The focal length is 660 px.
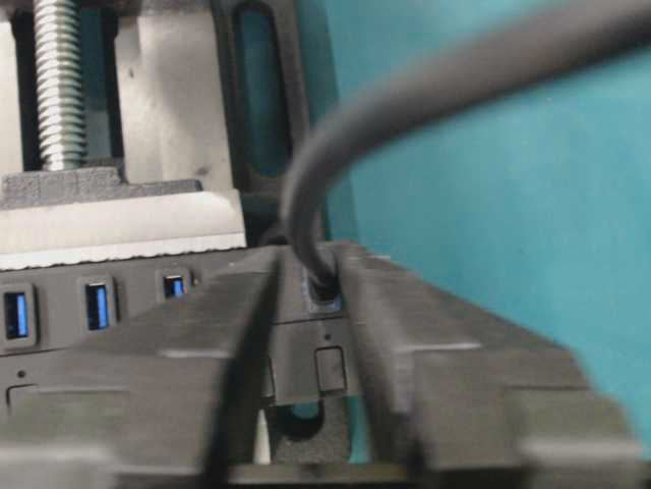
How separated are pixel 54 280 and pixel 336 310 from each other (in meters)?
0.078

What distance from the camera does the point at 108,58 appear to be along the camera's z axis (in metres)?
0.231

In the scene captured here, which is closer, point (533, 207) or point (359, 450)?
point (359, 450)

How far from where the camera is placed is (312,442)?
0.229 m

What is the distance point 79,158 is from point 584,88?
0.665 ft

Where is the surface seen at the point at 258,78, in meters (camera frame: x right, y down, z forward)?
(-0.024, -0.068, 0.256)

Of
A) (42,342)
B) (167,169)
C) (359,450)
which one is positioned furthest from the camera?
(359,450)

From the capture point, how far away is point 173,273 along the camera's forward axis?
0.184 metres

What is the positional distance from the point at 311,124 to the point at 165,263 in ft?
0.299

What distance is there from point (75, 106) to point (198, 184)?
46mm

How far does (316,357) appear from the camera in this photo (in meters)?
0.188

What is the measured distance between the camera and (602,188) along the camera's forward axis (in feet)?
0.887

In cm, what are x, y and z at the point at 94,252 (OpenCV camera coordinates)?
(-6.3, -0.1, 18.4)

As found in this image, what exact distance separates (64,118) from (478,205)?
15.4 centimetres

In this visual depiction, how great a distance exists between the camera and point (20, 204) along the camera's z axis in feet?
0.611

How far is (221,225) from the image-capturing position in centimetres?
18.9

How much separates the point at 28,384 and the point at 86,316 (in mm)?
23

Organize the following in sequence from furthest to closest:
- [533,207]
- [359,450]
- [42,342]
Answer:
[533,207]
[359,450]
[42,342]

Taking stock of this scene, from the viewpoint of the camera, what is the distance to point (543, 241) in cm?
26.3

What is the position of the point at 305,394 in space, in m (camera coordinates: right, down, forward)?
(-0.005, 0.040, 0.186)

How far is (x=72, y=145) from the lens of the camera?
0.198 m

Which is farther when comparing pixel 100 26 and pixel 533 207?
pixel 533 207

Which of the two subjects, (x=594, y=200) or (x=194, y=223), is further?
(x=594, y=200)
